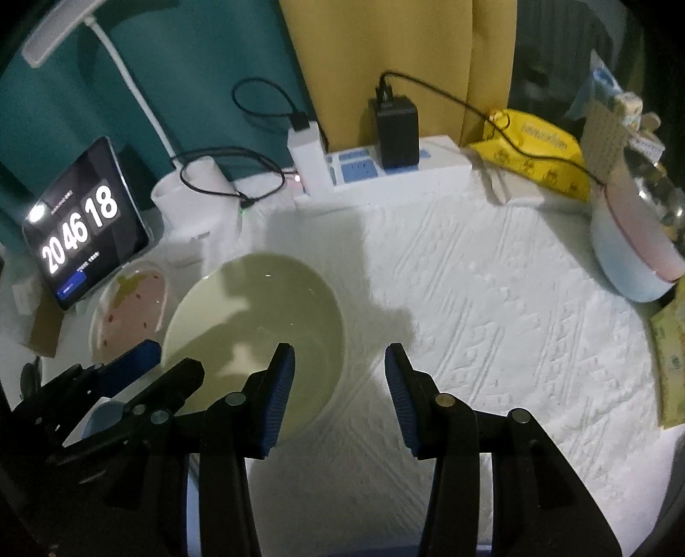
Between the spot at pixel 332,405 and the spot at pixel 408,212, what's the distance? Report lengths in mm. 184 millimeters or so.
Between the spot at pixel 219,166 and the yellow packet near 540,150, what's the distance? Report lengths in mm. 363 millimeters or so.
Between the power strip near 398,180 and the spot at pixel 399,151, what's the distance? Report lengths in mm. 29 millimeters or so.
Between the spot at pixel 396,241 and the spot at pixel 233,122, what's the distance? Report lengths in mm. 228 millimeters or so.
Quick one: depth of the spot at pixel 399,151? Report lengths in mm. Close to 223 millimeters.
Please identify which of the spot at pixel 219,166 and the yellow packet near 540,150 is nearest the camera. I'd say the yellow packet near 540,150.
